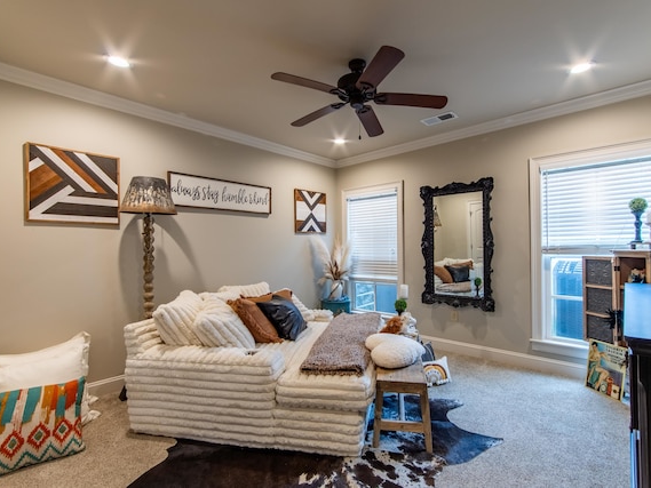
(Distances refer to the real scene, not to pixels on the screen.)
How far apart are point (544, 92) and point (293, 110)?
226cm

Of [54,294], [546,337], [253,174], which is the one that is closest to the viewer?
[54,294]

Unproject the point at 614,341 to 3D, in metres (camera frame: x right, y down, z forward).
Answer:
(2.37, 0.79, 2.53)

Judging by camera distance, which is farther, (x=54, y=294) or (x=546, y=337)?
(x=546, y=337)

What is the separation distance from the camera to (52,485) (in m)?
1.84

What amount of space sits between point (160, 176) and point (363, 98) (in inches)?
86.2

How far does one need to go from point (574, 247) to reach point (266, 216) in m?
3.36

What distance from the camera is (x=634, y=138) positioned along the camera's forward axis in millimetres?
2645

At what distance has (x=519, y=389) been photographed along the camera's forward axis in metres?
2.75

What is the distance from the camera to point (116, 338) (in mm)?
2977

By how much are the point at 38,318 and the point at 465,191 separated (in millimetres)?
4156

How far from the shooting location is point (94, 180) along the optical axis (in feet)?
9.37

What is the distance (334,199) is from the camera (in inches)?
198

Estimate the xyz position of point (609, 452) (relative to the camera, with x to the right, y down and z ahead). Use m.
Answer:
(1.73, 1.27, 1.89)

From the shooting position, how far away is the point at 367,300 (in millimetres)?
4847

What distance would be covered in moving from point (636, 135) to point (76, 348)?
4.83 metres

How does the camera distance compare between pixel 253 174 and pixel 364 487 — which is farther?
pixel 253 174

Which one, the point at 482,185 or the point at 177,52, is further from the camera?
the point at 482,185

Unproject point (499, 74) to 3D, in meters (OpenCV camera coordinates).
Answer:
(1.37, -1.34, 2.48)

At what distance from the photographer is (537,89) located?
2.70 metres

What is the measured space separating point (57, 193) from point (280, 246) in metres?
2.26

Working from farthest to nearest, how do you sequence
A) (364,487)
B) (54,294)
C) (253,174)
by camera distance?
(253,174), (54,294), (364,487)

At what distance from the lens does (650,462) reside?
2.33ft
